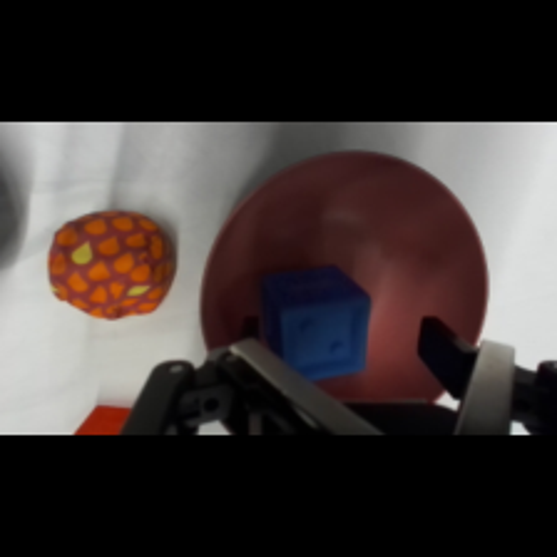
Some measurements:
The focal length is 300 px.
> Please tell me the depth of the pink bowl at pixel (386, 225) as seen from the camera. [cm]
Somewhere near 21.7 cm.
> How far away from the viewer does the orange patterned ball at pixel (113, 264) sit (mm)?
It's about 161 mm away.
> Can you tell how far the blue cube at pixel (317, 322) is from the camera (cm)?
Roughly 17.0 cm.
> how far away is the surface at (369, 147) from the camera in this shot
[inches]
The camera is 8.7 in from the surface at (369, 147).
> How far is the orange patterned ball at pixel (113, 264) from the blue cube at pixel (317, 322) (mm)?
~115 mm
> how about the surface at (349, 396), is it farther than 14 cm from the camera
Yes.
